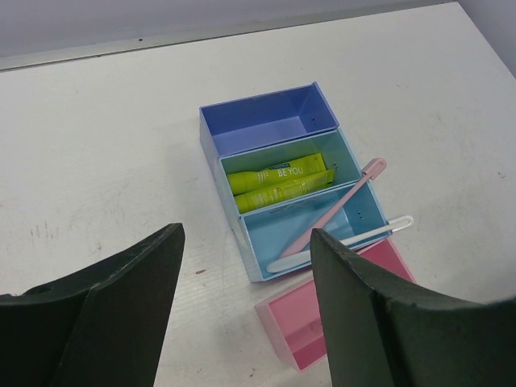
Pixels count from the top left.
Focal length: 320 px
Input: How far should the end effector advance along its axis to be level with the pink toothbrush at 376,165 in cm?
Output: 18.9
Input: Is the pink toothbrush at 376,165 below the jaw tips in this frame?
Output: no
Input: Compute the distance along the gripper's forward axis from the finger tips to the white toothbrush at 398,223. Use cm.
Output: 12.7
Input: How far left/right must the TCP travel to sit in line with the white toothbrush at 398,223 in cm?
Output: 16.6 to the right
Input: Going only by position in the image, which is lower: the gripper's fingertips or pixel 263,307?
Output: pixel 263,307
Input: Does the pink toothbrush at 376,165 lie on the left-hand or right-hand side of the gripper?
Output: right
